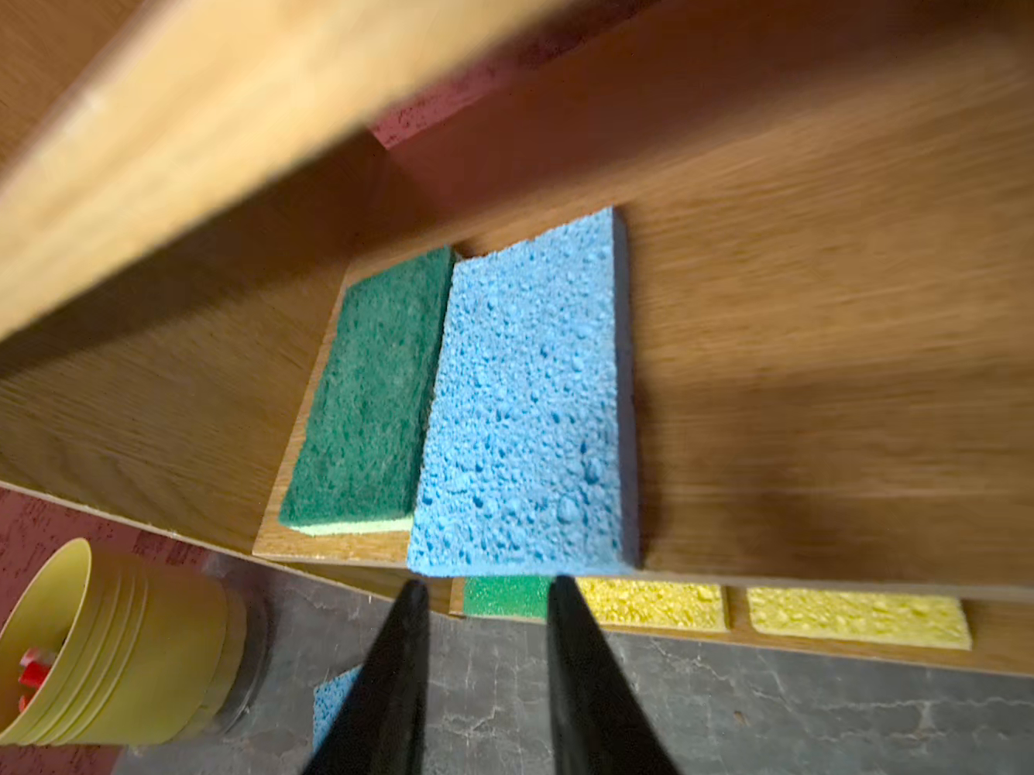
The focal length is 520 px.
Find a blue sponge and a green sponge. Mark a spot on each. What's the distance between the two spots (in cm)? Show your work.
Blue sponge: at (527, 493), depth ≈ 16.1 cm
Green sponge: at (352, 493), depth ≈ 19.8 cm
Offset across the image ≈ 6.4 cm
Depth offset = 19.8 - 16.1 = 3.7 cm
Total distance = √(offset across the image² + depth offset²) = √(6.4² + 3.7²) = 7.4 cm
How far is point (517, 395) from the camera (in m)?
0.182
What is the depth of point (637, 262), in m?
0.198
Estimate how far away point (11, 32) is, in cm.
20.8
